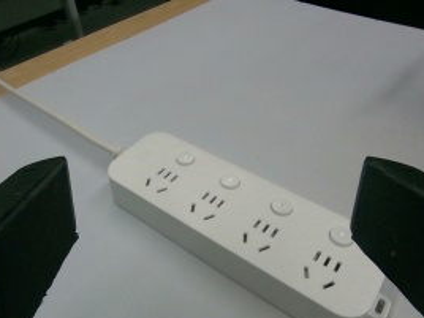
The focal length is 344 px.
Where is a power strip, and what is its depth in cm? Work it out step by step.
Pixel: (249, 230)
Endpoints: (130, 147), (387, 311)
Size in pixels = sqrt((387 - 130)**2 + (311 - 147)**2) = 305 px
True size ~ 21.4 cm
Depth = focal length * true size / size in pixels = 344 * 21.4 / 305 = 24.1 cm
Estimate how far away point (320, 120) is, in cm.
34.9
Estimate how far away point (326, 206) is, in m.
0.27
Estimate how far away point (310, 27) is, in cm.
50.1
